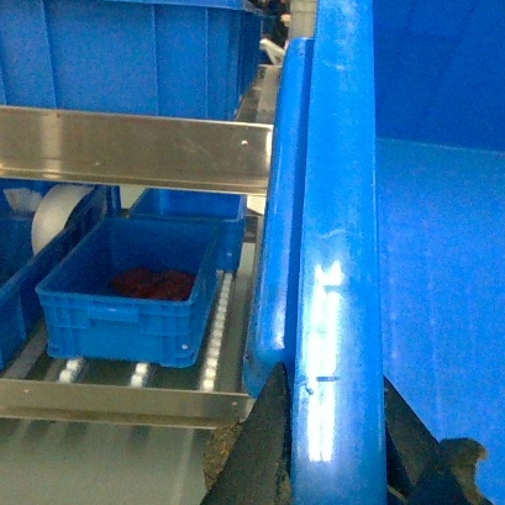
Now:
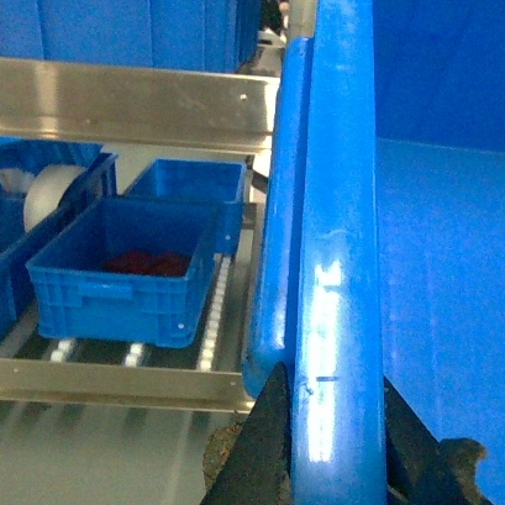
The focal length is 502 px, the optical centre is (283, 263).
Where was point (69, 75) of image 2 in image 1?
[78, 123]
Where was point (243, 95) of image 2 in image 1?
[244, 141]
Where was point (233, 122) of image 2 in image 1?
[235, 165]
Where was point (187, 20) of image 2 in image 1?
[190, 70]
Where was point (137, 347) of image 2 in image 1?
[142, 367]
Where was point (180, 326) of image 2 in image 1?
[184, 347]
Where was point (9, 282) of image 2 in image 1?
[19, 304]
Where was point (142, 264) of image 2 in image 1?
[146, 282]
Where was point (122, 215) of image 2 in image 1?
[127, 234]
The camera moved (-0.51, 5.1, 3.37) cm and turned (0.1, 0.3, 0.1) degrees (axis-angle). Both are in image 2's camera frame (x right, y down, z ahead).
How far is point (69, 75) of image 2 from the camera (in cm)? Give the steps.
Same point in image 1: (78, 123)
Lens distortion: small
With the camera's turn undone = (78, 123) rotated by (-0.1, -0.3, -0.1) degrees = (75, 124)
Parallax in y = 124 − 75 = 49 px
Pixels from centre = 124 − 263 = -139 px
Depth = (focal length × move down − pixels from centre × move ahead) / parallax = (502 × 5.1 − (-139) × 3.37) / 49 = (2560.2 − (-468.43)) / 49 = 3028.63 / 49 = 61.8 cm
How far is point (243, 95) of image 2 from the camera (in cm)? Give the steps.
Same point in image 1: (244, 141)
Lens distortion: small
With the camera's turn undone = (244, 141) rotated by (-0.1, -0.3, -0.1) degrees = (241, 142)
Parallax in y = 142 − 95 = 47 px
Pixels from centre = 142 − 263 = -121 px
Depth = (focal length × move down − pixels from centre × move ahead) / parallax = (502 × 5.1 − (-121) × 3.37) / 47 = (2560.2 − (-407.77)) / 47 = 2967.97 / 47 = 63.1 cm
